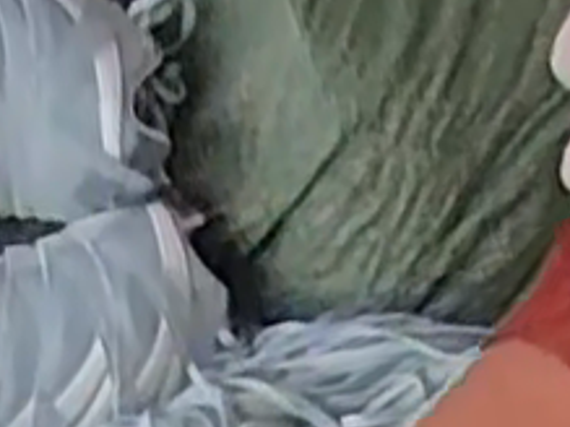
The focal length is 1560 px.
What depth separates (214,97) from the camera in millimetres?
974

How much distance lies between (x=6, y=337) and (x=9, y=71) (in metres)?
0.16

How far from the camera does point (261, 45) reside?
978 millimetres

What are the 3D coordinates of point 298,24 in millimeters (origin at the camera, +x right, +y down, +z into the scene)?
(7, -115, 973)

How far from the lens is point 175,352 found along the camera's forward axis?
36.55 inches

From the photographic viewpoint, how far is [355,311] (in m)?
0.98

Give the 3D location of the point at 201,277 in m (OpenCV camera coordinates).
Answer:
(-0.050, 0.038, 0.946)

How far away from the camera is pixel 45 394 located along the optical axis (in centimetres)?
91.1

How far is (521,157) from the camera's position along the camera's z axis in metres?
0.98

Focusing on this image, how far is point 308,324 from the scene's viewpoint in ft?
3.12

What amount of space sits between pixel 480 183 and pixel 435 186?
0.093 feet

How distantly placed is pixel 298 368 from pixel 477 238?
5.84 inches

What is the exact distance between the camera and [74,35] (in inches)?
36.99

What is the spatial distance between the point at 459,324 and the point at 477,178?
9.1cm

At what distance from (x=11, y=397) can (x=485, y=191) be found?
315mm

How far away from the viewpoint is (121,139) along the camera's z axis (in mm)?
938

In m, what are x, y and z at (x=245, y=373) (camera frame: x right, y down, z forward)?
(-0.023, 0.094, 0.918)

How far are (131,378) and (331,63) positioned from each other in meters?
0.22
